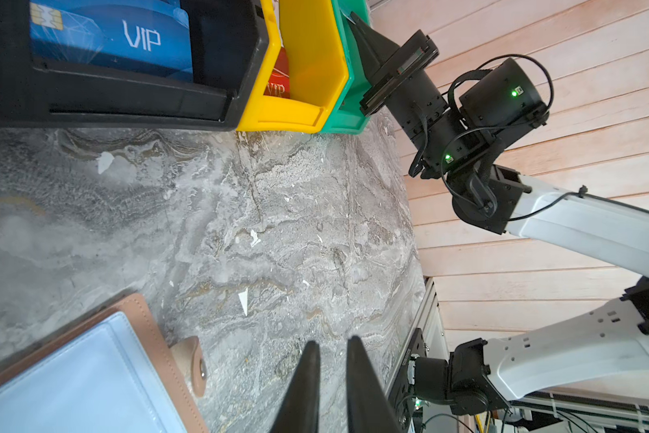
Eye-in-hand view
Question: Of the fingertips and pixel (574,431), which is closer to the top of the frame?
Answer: The fingertips

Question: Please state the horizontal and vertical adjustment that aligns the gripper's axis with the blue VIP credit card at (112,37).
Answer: Left 12.2 centimeters and up 9.4 centimeters

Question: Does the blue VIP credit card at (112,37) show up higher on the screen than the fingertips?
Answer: Yes

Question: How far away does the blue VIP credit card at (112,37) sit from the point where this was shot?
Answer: 15.5 centimeters

